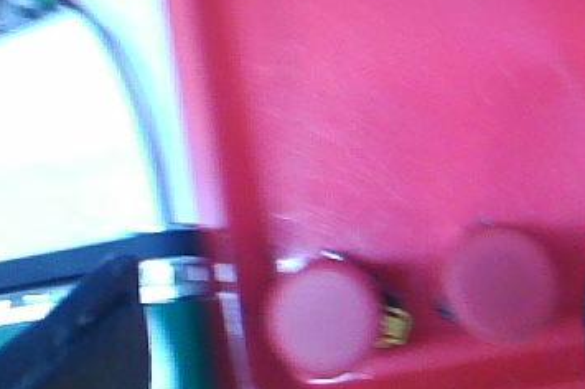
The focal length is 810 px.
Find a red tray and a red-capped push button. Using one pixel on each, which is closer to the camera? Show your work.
Red tray: pixel (562, 15), depth ≈ 35.8 cm
Red-capped push button: pixel (500, 274), depth ≈ 26.1 cm
Depths: 26.1 < 35.8
Closer to the camera: red-capped push button
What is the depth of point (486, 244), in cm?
26.3
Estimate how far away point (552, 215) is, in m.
0.339
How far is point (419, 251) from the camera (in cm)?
34.0
